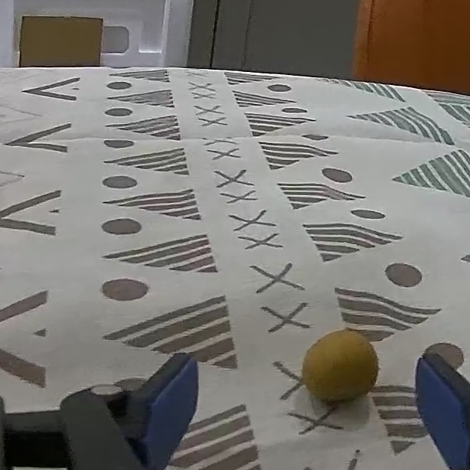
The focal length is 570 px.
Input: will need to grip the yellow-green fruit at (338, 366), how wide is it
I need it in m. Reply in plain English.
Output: Measured across, the yellow-green fruit at (338, 366) comes to 0.028 m.
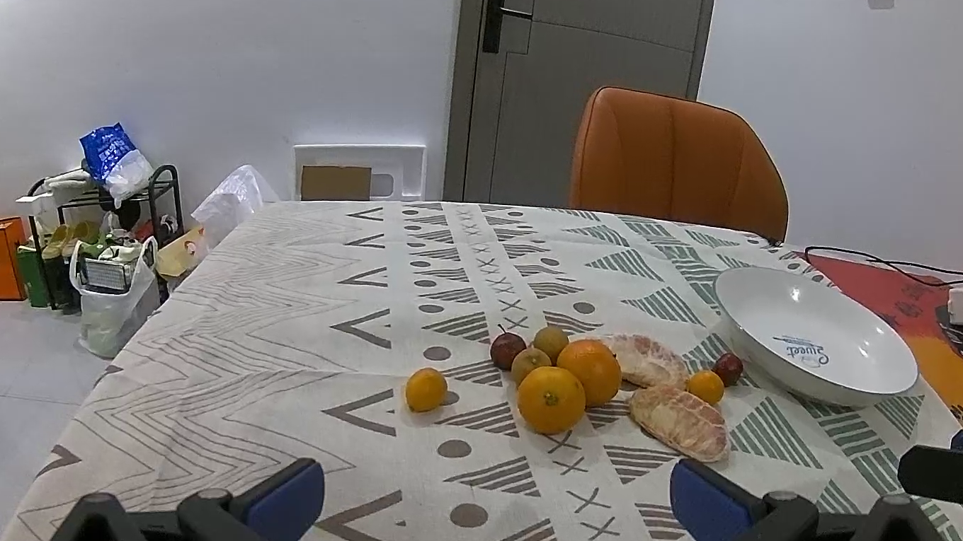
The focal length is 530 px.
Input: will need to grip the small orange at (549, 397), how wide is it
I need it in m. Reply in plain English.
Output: Measured across, the small orange at (549, 397) comes to 0.039 m.
